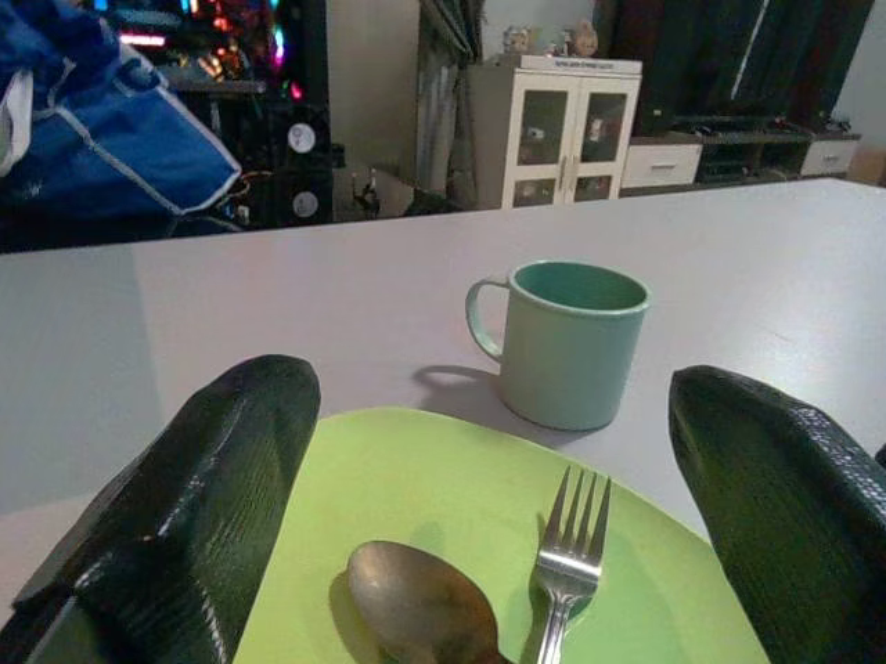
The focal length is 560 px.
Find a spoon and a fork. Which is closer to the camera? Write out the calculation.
Spoon: pixel (429, 616), depth: about 19.8 cm
Fork: pixel (568, 563), depth: about 23.0 cm
Depths: 19.8 < 23.0
Closer to the camera: spoon
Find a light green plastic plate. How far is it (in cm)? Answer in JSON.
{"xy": [457, 490], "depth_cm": 26.7}
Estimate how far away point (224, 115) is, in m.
0.972
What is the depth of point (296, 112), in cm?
97.2
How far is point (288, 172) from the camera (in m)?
1.001
